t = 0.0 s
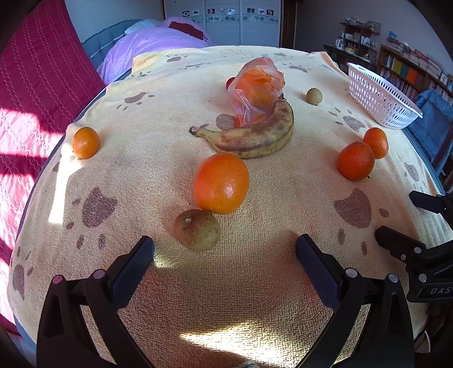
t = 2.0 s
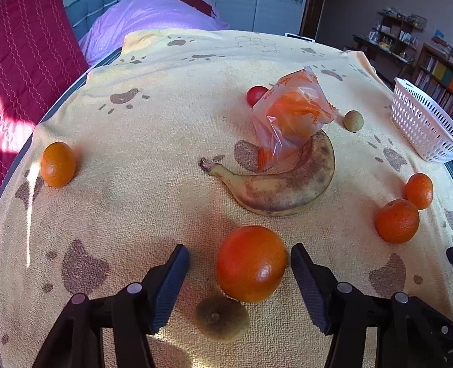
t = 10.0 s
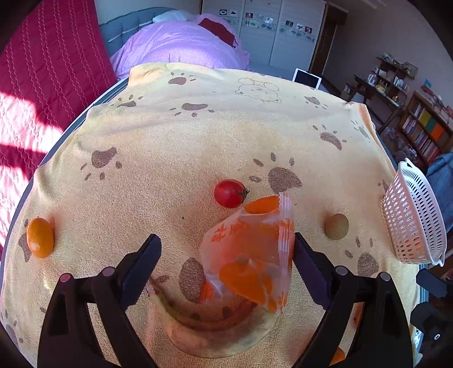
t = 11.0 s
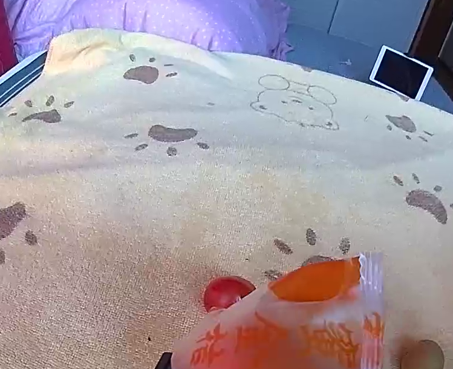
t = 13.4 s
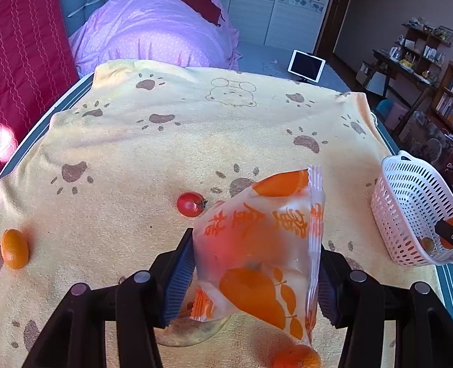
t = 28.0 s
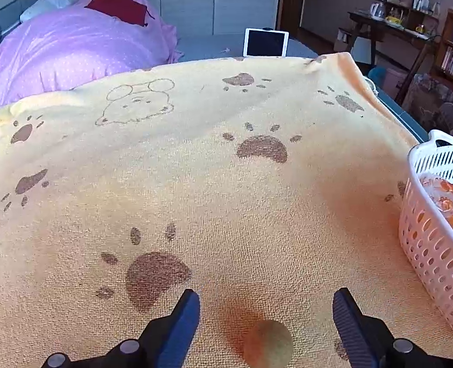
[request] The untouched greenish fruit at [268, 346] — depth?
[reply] The photo places the untouched greenish fruit at [268, 346] at a depth of 114 millimetres.
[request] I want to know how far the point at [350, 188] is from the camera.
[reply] From where the picture was taken, the point at [350, 188] is about 217 millimetres away.
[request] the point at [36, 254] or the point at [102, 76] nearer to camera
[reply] In the depth comparison of the point at [36, 254] and the point at [102, 76], the closer one is the point at [36, 254].
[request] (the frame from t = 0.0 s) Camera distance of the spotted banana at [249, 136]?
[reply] The depth at the spotted banana at [249, 136] is 143 millimetres.
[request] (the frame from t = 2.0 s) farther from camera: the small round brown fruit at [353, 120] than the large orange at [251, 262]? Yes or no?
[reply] yes
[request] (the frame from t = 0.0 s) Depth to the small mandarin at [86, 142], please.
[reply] The small mandarin at [86, 142] sits 154 millimetres from the camera.
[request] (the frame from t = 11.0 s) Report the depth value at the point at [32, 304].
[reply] The photo places the point at [32, 304] at a depth of 193 millimetres.
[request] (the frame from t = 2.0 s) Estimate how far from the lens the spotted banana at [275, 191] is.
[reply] Relative to the camera, the spotted banana at [275, 191] sits at a depth of 134 millimetres.
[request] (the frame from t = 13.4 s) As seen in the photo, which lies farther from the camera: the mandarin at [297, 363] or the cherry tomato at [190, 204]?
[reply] Comparing how far the mandarin at [297, 363] and the cherry tomato at [190, 204] are from the camera, the farther is the cherry tomato.
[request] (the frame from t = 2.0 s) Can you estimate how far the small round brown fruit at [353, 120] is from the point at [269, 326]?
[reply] The distance separating the point at [269, 326] and the small round brown fruit at [353, 120] is roughly 238 millimetres.
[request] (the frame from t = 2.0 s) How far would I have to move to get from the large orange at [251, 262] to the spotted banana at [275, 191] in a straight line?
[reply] The 3D distance between the large orange at [251, 262] and the spotted banana at [275, 191] comes to 58 millimetres.
